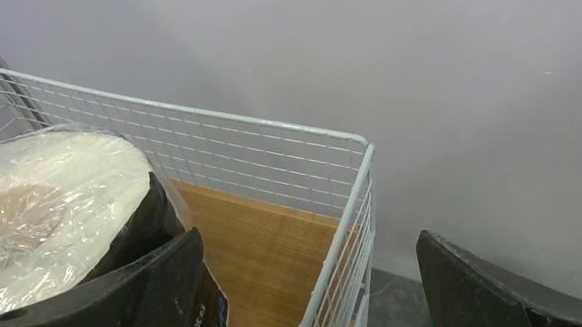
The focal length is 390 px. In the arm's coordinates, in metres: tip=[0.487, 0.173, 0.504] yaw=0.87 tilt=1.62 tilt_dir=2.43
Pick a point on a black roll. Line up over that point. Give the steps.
Black roll: pixel (69, 207)
Going straight down, the gripper lands at: (320, 324)
Error right in the picture ≈ -0.078 m
Error up in the picture ≈ -0.004 m
Picture right, in the arm's axes = (cos(yaw), sin(yaw)) = (cos(0.87), sin(0.87)) = (0.645, 0.764)
Picture up, in the arm's axes = (-sin(yaw), cos(yaw)) = (-0.764, 0.645)
Move = error right × picture right + error up × picture up = -0.078 × (0.645, 0.764) + (-0.004) × (-0.764, 0.645) = (-0.047, -0.062) m
Goal = tip + move = (0.487, 0.173) + (-0.047, -0.062) = (0.440, 0.111) m
Distance to move = √((-0.047)² + (-0.062)²) = 0.078 m
Lined up already (within 0.02 m)? 0.078 ≥ 0.02, so no
